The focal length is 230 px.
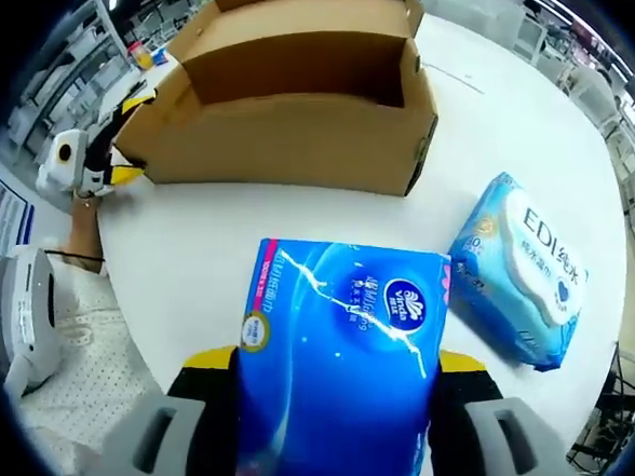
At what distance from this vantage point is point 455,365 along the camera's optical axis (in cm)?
7.1

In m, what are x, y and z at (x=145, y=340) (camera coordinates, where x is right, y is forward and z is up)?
(-0.177, 0.164, -0.100)

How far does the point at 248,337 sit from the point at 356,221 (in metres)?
0.131

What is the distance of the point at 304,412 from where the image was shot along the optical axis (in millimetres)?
62

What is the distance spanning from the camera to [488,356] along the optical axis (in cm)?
12.8

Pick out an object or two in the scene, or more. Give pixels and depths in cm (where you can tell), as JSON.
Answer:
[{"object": "open box", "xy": [286, 105], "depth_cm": 11.9}, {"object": "blue tissue pack", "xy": [340, 363], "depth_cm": 6.8}, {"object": "wipes pouch", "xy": [529, 271]}]

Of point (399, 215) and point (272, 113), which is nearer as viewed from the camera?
point (272, 113)

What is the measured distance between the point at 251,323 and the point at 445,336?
0.143m

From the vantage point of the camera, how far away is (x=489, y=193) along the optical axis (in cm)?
13.5

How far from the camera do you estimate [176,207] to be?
0.705 ft

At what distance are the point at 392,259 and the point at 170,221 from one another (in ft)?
0.749

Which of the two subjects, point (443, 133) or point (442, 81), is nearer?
point (443, 133)

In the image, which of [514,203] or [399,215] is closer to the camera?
[514,203]

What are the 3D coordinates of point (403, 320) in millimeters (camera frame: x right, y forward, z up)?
(30, 72, -29)

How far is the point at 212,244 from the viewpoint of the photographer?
0.630ft

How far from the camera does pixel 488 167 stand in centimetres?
19.2

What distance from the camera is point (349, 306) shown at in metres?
0.076

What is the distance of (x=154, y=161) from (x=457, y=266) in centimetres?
28.5
